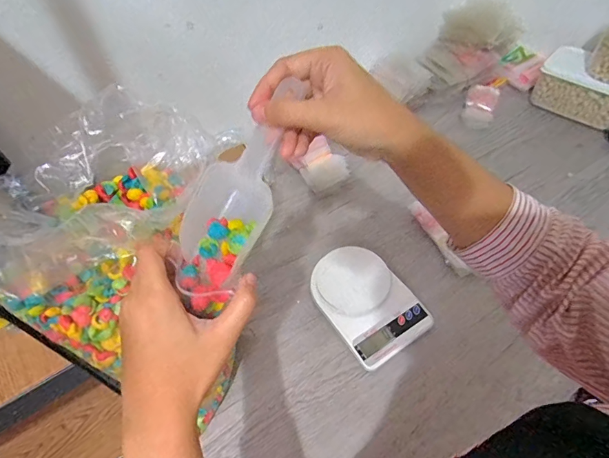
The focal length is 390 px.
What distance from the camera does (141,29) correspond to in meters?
0.59

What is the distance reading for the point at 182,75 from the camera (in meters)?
0.65

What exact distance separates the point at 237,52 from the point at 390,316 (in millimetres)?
530

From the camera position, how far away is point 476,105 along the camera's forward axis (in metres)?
0.88

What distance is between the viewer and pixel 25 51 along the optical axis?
51.2 centimetres

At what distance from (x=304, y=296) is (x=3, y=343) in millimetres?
406

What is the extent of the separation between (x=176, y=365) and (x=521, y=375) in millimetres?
481

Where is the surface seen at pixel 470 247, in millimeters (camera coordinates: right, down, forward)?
(132, 15, 308)

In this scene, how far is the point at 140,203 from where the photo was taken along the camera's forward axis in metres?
0.38

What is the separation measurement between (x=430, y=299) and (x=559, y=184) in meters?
0.40

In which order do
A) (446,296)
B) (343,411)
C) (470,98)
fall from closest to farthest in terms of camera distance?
(343,411) < (446,296) < (470,98)

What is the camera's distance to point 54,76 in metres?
0.54

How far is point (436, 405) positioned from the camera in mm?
508

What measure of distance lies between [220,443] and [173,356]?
319 mm

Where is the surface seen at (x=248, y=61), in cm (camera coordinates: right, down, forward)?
(-10.5, -31.2, 72.0)

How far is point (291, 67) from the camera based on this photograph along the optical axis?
0.865 feet

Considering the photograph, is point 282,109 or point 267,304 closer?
point 282,109

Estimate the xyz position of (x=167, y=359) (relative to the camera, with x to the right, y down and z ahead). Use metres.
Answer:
(-0.087, 0.082, 0.243)

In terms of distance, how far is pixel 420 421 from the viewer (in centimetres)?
49.5

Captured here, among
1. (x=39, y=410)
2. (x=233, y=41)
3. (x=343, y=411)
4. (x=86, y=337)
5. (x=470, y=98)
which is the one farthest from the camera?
(x=470, y=98)

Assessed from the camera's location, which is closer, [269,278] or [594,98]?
[269,278]

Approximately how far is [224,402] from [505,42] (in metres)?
0.98

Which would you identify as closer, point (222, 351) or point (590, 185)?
point (222, 351)
